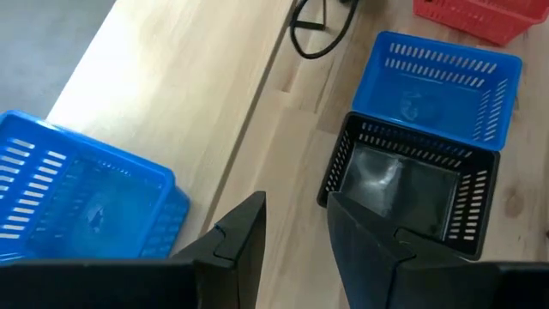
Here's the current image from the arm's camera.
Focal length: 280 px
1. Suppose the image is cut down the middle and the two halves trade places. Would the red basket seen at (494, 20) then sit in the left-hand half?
yes
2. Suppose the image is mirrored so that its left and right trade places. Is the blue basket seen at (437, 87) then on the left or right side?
left
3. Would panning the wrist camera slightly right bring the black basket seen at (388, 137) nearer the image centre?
yes
